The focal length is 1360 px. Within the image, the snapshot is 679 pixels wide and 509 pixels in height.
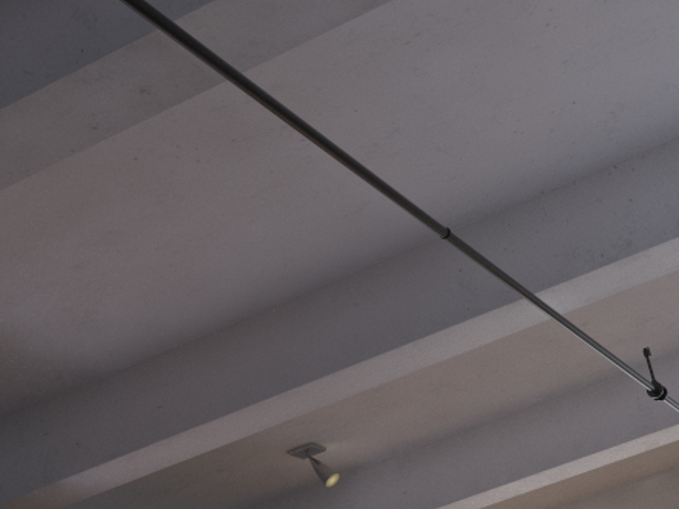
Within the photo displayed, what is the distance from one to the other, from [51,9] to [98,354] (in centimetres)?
329

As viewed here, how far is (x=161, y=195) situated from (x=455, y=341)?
1737mm

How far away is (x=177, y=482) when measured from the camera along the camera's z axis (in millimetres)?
9699

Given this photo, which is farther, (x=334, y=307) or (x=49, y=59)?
(x=334, y=307)

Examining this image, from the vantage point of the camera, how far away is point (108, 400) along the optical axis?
7.77 meters

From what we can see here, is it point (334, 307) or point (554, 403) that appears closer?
point (334, 307)

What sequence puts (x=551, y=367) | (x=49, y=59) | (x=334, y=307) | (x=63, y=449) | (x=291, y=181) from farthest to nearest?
1. (x=551, y=367)
2. (x=63, y=449)
3. (x=334, y=307)
4. (x=291, y=181)
5. (x=49, y=59)

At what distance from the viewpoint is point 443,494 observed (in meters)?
9.76

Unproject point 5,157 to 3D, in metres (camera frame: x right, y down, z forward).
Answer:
(-1.12, -0.32, 4.81)

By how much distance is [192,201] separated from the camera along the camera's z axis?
6282 millimetres

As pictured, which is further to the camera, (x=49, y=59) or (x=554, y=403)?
(x=554, y=403)

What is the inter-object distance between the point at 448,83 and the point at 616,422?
4229 millimetres

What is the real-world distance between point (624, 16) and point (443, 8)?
0.79 meters

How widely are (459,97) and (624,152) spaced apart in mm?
1117

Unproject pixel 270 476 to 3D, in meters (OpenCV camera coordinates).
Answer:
(-0.50, 1.62, 9.97)

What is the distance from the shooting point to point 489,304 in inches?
265

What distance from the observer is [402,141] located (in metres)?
6.13

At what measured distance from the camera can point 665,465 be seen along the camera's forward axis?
11785 mm

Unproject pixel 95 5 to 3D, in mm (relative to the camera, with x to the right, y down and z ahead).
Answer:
(-760, -781, 4491)

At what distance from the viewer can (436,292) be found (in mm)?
6914

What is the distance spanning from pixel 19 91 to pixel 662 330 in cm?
537

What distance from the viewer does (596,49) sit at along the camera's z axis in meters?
5.73

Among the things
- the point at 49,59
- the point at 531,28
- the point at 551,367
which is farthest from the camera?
the point at 551,367
